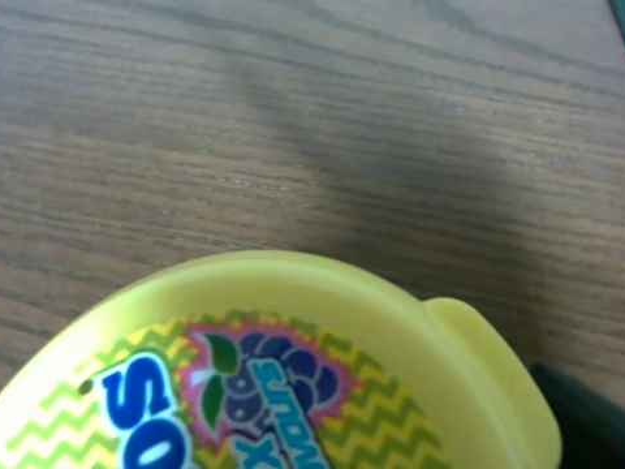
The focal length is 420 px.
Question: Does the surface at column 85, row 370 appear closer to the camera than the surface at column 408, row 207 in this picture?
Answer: yes

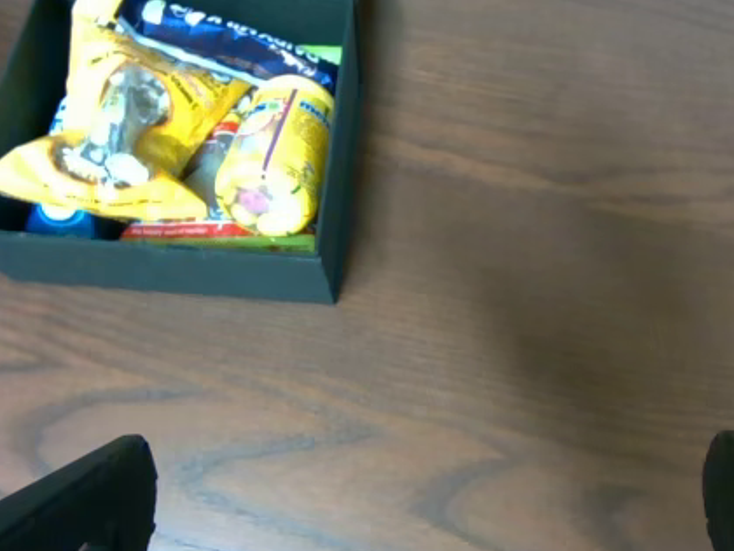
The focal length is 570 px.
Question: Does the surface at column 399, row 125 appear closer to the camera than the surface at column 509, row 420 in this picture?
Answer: no

